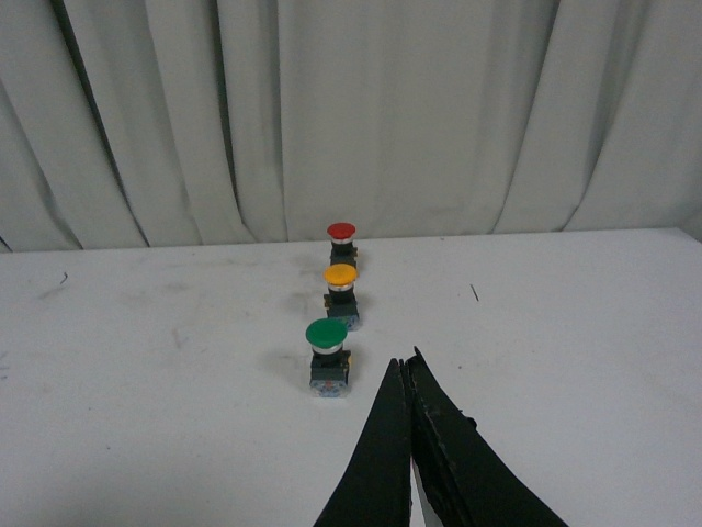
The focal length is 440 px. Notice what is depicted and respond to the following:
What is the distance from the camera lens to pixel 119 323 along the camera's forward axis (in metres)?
0.543

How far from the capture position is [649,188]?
2.181 feet

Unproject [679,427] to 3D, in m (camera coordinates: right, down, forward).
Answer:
(0.295, 0.143, 0.390)

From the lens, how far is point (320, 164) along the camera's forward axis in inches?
24.48

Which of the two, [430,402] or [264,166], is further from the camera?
[264,166]

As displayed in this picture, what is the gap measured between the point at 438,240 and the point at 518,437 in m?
0.368

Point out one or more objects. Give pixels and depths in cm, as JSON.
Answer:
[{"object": "yellow button", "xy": [341, 290], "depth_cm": 47.8}]

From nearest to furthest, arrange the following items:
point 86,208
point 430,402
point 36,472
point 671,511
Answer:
point 430,402 < point 671,511 < point 36,472 < point 86,208

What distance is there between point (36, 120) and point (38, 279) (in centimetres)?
22.7

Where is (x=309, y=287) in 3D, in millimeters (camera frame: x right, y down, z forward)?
(-57, 25, 598)

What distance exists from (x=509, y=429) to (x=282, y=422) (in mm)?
208

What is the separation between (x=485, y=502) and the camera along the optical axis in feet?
0.203

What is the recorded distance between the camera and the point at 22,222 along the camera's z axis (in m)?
0.677

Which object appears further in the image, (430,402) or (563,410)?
(563,410)

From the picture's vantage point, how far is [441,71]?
0.555 metres

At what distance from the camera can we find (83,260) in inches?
26.87

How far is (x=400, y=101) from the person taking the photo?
0.575m

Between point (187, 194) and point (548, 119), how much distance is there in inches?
20.73
